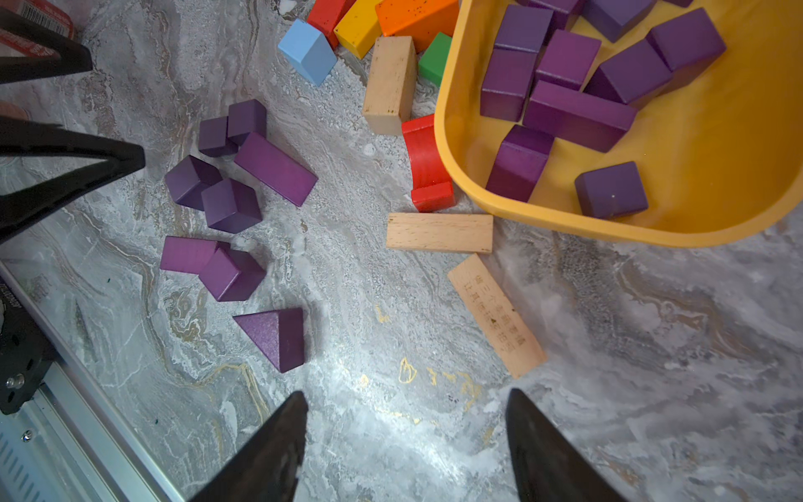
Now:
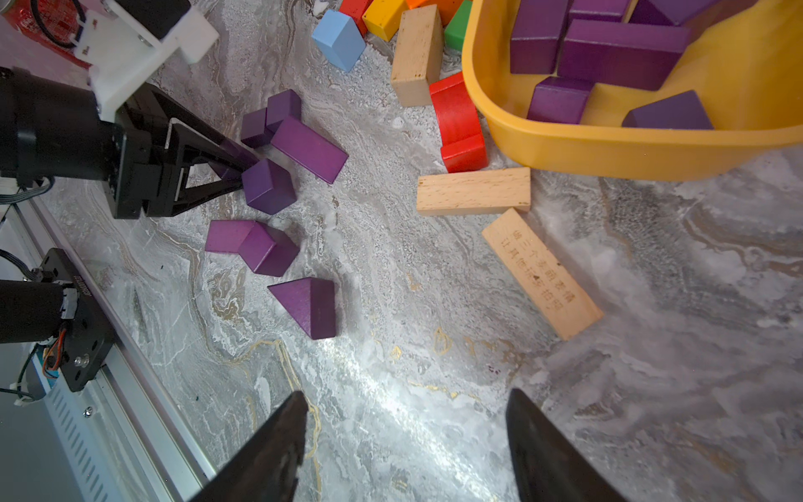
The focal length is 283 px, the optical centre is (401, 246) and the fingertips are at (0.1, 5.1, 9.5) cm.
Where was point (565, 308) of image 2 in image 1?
[516, 350]
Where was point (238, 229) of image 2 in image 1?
[198, 249]
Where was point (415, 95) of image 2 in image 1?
[387, 127]
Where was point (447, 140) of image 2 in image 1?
[417, 183]
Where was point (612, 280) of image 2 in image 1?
[557, 323]
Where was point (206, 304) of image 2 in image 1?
[163, 324]
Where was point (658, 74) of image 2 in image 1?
[608, 141]
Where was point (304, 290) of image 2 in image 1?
[272, 322]
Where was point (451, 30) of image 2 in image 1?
[425, 62]
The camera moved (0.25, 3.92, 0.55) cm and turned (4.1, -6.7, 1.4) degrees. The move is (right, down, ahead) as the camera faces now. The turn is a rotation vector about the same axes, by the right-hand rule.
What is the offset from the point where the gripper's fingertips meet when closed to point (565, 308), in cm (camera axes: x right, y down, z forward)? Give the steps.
Match in image 1: (516, 350)
Lens distortion: small
Corrected for the turn = (516, 350) rotated by (-4.1, 6.7, -1.4) degrees = (564, 377)
Shift in y = 377 - 308 = 69 px
Pixels from centre = 377 - 246 = 131 px
Depth = (focal length * move down - pixels from centre * move ahead) / shift = (283 * 3.92 - 131 * 0.55) / 69 = (1109.36 - 72.05) / 69 = 1037.31 / 69 = 15.0 cm
Right of the camera: about 8.7 cm
Down from the camera: about 3.1 cm
Offset = (right, down, depth) - fingertips = (8.7, 3.1, 15.0) - (0.1, 5.1, 9.5) = (8.6, -2.0, 5.5) cm
If I closed now, would that point be between the fingertips? no
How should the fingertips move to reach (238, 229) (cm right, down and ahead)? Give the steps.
Match in image 1: (198, 249)
Lens distortion: small
Corrected for the turn = (198, 249) rotated by (-4.1, 6.7, -1.4) degrees = (244, 273)
Shift in y = 273 - 229 = 44 px
Pixels from centre = 273 - 246 = 27 px
Depth = (focal length * move down - pixels from centre * move ahead) / shift = (283 * 3.92 - 27 * 0.55) / 44 = (1109.36 - 14.85) / 44 = 1094.51 / 44 = 24.9 cm
Right of the camera = (x - centre x) * depth / focal length = (238 - 401) * 24.9 / 283 = -14.3 cm
Down from the camera = (y - centre y) * depth / focal length = (229 - 246) * 24.9 / 283 = -1.5 cm
Offset = (right, down, depth) - fingertips = (-14.3, -1.5, 24.9) - (0.1, 5.1, 9.5) = (-14.4, -6.6, 15.4) cm
If I closed now, would that point be between the fingertips? no
